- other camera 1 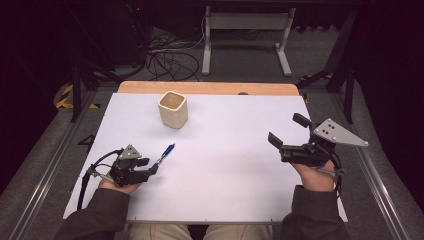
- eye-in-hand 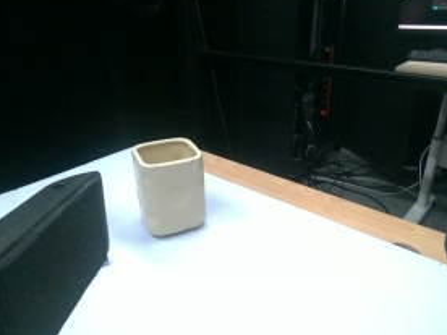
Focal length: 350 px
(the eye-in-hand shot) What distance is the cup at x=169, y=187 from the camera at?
43.5 centimeters or so.
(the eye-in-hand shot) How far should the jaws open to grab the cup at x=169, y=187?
Best guess: 8.1 centimeters.
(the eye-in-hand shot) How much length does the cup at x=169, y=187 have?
close to 13.1 centimeters
